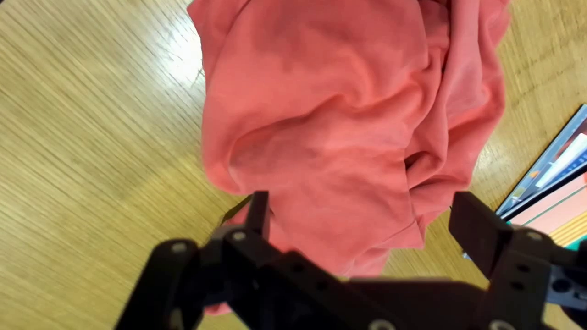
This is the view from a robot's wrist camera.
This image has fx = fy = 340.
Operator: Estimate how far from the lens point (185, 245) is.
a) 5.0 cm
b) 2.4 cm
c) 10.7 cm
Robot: c) 10.7 cm
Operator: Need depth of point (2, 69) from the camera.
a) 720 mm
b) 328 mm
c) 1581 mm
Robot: b) 328 mm
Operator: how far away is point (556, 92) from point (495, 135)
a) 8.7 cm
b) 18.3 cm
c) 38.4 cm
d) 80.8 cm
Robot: a) 8.7 cm
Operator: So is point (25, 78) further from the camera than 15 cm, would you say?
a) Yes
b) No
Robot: a) Yes
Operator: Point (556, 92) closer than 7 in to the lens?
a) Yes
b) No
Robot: b) No
